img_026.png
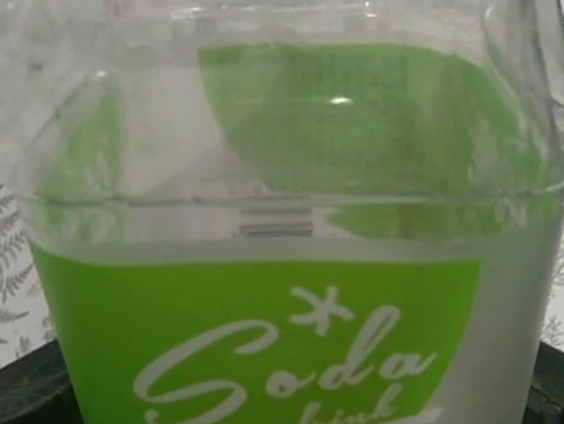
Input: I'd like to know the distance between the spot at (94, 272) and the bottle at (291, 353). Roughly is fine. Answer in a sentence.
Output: The distance of the spot at (94, 272) from the bottle at (291, 353) is about 0.02 meters.
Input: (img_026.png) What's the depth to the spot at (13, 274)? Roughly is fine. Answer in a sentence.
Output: The camera's distance to the spot at (13, 274) comes out to 0.54 meters.
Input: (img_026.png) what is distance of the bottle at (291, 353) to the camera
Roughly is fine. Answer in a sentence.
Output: Relative to the camera, the bottle at (291, 353) sits at a depth of 0.06 meters.
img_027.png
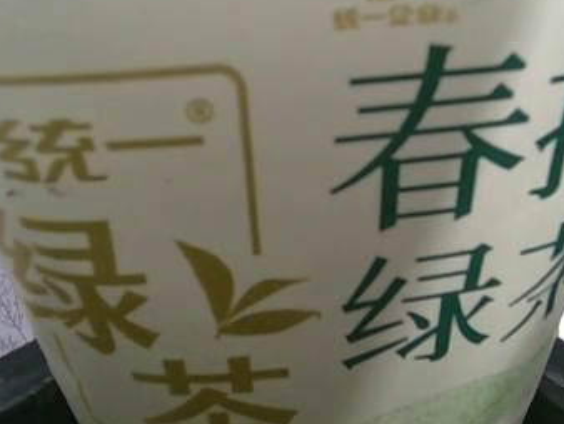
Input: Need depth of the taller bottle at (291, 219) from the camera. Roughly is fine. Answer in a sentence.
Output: From where the picture was taken, the taller bottle at (291, 219) is about 0.05 meters away.
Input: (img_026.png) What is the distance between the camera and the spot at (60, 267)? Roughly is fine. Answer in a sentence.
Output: The spot at (60, 267) has a depth from the camera of 0.06 meters.
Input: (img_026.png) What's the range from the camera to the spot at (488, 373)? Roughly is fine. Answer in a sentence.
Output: The z-distance from the camera to the spot at (488, 373) is 0.06 meters.
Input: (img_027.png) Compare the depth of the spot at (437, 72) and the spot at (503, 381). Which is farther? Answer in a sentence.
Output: Seen from the camera, of the spot at (437, 72) and the spot at (503, 381) the further one is the spot at (503, 381).
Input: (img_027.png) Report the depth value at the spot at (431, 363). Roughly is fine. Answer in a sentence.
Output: The spot at (431, 363) is at a depth of 0.06 meters.
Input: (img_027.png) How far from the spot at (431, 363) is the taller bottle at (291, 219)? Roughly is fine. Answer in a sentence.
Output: A string stretched from the taller bottle at (291, 219) to the spot at (431, 363) would measure 0.02 meters.
